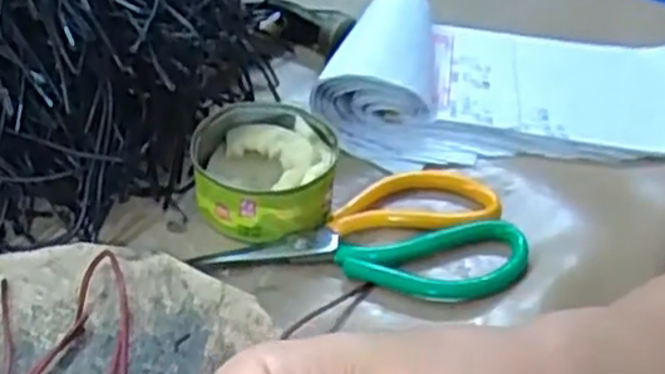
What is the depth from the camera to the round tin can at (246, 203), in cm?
49.9
